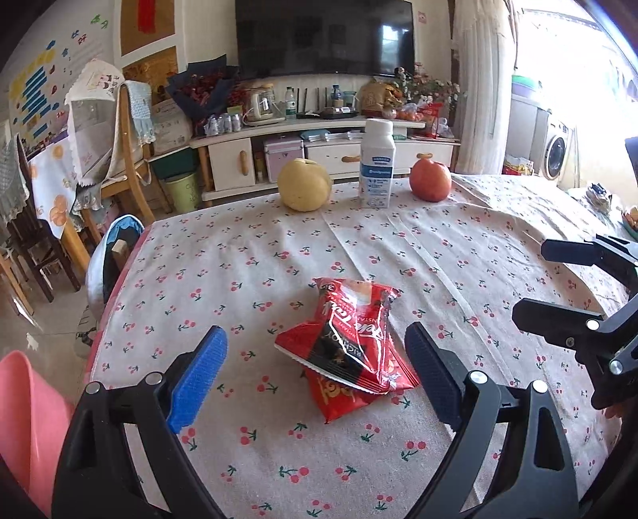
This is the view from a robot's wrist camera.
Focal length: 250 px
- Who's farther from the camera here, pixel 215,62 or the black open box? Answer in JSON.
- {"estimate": null}
- Say whether pixel 449,145 is located less than 1.1 m from the camera that shot this. Answer in JSON.
- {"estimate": false}
- white milk bottle visible? Answer in JSON.
- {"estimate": true}
- Find a yellow pear. Give the pixel, then the depth in m. Answer in JSON.
- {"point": [304, 188], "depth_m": 0.33}
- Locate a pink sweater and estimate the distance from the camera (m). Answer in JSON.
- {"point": null, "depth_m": null}
- Is there a red apple in view? Answer in JSON.
- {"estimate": true}
